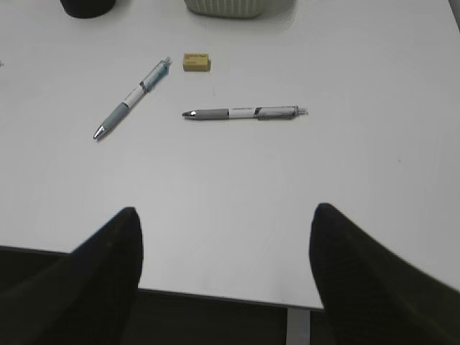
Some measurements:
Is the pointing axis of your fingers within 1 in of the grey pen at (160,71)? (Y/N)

N

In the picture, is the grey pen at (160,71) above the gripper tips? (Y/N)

Y.

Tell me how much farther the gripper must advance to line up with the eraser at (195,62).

Around 14.1 in to go.

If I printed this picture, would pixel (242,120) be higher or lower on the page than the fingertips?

In the picture, pixel (242,120) appears higher than the fingertips.

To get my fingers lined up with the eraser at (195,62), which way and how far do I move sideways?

My estimate is 1.3 in left.

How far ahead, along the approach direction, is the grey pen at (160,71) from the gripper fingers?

Approx. 13.9 in.

